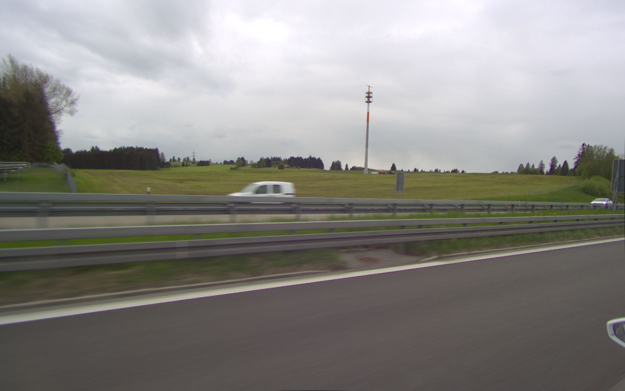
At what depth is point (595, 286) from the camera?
18.8 ft

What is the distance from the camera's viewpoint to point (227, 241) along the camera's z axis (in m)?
5.94

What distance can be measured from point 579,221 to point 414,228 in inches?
361

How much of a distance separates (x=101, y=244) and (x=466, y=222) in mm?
9545

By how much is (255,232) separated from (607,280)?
708 cm

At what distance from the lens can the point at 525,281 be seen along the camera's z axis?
19.9ft

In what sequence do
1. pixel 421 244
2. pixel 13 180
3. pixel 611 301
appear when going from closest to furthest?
pixel 611 301, pixel 421 244, pixel 13 180

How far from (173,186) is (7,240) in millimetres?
53414

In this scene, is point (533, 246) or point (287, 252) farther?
point (533, 246)

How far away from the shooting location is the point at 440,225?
996 centimetres

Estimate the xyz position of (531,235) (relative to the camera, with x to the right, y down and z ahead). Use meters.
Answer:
(7.68, 1.28, 11.37)

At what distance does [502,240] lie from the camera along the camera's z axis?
10229 millimetres

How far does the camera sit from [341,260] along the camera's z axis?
6.95 m

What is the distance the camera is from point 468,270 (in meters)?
6.97

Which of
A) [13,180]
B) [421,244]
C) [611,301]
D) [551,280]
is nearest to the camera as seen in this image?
[611,301]

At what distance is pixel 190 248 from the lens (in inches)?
223

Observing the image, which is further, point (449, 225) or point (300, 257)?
point (449, 225)

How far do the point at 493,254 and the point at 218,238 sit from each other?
7549 mm

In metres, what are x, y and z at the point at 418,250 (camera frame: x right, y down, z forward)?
(2.76, 1.35, 8.50)

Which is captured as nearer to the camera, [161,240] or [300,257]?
[161,240]

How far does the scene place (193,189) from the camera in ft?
174

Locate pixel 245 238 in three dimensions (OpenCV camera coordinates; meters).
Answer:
(-1.50, 0.84, 6.96)

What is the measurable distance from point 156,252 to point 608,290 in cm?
774
